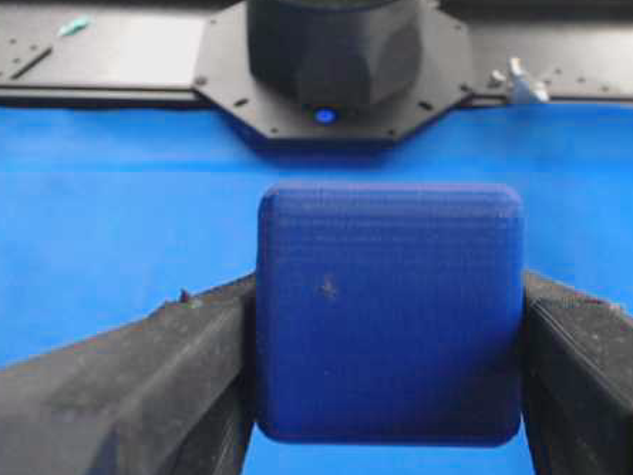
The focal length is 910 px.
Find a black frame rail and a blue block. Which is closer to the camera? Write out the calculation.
Black frame rail: at (94, 95), depth: about 63.0 cm
Blue block: at (390, 312), depth: about 14.3 cm
Comparison: 14.3 < 63.0
Closer to the camera: blue block
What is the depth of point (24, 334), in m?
0.503
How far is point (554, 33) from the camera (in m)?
0.735
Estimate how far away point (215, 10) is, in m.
0.743
